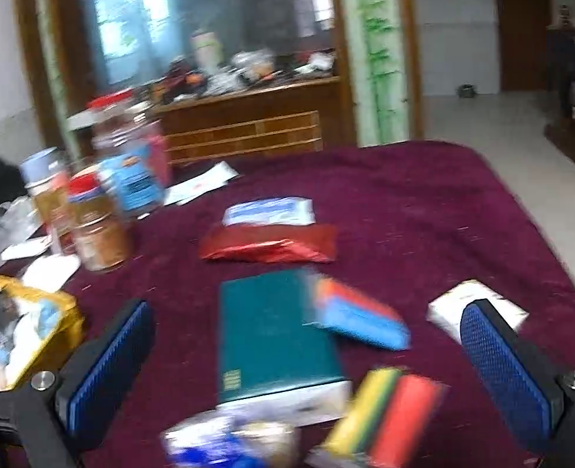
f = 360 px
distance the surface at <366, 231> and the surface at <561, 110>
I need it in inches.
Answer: 130.6 in
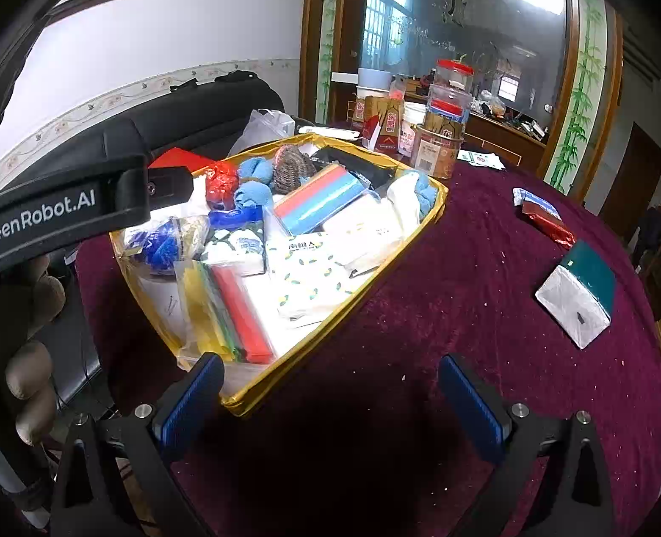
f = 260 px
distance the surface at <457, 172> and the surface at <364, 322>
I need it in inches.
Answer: 16.6 in
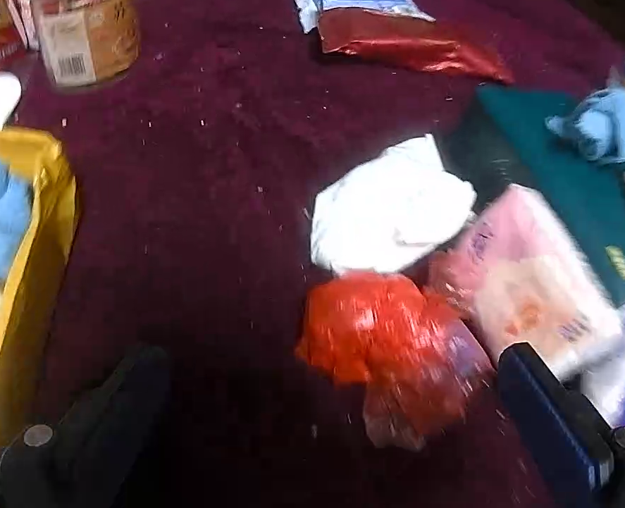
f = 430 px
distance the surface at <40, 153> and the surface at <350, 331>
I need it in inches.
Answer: 6.3 in
